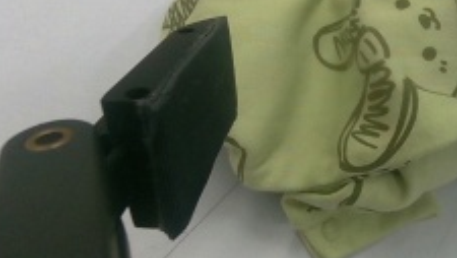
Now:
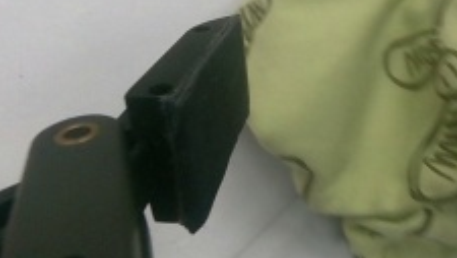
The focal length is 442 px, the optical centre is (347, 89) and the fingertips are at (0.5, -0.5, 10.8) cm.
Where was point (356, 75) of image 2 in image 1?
[285, 58]
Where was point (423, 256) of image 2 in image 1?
[362, 229]
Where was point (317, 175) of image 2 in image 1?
[250, 153]
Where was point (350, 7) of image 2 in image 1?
out of view
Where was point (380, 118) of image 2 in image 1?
[311, 99]
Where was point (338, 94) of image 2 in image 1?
[267, 75]
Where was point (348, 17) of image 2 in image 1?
[276, 4]
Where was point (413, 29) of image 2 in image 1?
[340, 14]
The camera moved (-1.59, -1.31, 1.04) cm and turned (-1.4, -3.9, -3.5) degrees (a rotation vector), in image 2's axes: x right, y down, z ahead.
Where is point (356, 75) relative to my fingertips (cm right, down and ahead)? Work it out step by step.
In image 1: (285, 58)
Lens distortion: small
With the camera's turn undone = (285, 58) rotated by (1.4, 3.9, 3.5) degrees = (318, 45)
Shift in x = 318 - 356 = -38 px
Pixels from centre = 318 - 347 = -29 px
Depth = (focal length * move right - pixels from centre * move ahead) / shift = (442 * (-1.59) - (-29) * 1.04) / (-38) = (-702.78 - (-30.16)) / (-38) = -672.62 / (-38) = 17.7 cm
Right of the camera = (x - centre x) * depth / focal length = (356 - 347) * 17.7 / 442 = 0.4 cm
Down from the camera = (y - centre y) * depth / focal length = (75 - 89) * 17.7 / 442 = -0.6 cm
Offset = (right, down, depth) - fingertips = (0.4, -0.6, 17.7) - (0.5, -0.5, 10.8) = (-0.1, -0.1, 6.9) cm
Would closing now pinch that exact spot? no
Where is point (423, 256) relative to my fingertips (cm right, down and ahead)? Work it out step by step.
In image 1: (362, 229)
Lens distortion: small
With the camera's turn undone = (362, 229) rotated by (1.4, 3.9, 3.5) degrees = (384, 219)
Shift in x = 384 - 423 = -39 px
Pixels from centre = 384 - 347 = 37 px
Depth = (focal length * move right - pixels from centre * move ahead) / shift = (442 * (-1.59) - 37 * 1.04) / (-39) = (-702.78 - 38.48) / (-39) = -741.26 / (-39) = 19.0 cm
Right of the camera = (x - centre x) * depth / focal length = (423 - 347) * 19.0 / 442 = 3.3 cm
Down from the camera = (y - centre y) * depth / focal length = (256 - 89) * 19.0 / 442 = 7.2 cm
Offset = (right, down, depth) - fingertips = (3.3, 7.2, 19.0) - (0.5, -0.5, 10.8) = (2.8, 7.7, 8.2) cm
Would closing now pinch that exact spot? no
